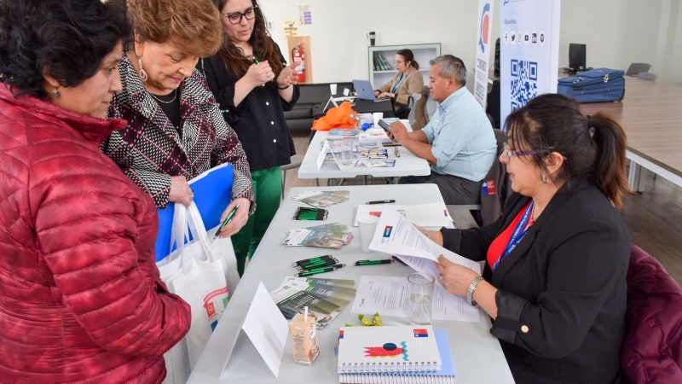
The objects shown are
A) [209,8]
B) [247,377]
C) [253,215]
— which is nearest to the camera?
[247,377]

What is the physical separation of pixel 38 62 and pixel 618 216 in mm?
1308

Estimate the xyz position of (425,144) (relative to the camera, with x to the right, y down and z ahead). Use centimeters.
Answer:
(53, -30, 309)

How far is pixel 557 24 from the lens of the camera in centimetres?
226

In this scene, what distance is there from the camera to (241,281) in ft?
5.16

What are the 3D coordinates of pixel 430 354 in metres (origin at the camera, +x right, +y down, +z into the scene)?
(0.20, 0.37, 1.12)

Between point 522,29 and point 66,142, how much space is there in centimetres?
250

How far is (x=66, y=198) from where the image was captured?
32.4 inches

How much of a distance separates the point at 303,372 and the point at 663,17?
8272 millimetres

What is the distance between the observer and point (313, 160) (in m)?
3.02

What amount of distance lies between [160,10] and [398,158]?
1.91m

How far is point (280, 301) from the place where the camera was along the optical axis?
4.65 ft

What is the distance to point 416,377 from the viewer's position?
1083mm

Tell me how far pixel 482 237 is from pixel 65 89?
4.36 ft

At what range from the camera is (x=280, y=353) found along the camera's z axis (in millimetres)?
1182

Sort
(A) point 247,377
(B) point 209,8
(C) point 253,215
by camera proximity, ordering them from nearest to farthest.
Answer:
(A) point 247,377
(B) point 209,8
(C) point 253,215

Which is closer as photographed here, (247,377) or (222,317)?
(247,377)

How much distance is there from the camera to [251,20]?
7.28 feet

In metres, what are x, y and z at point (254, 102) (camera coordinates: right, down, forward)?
(-0.41, -0.42, 2.34)

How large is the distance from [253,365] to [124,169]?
68 cm

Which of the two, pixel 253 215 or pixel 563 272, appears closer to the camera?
pixel 563 272

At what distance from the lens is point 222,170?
65.2 inches

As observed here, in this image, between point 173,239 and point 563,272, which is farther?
point 173,239
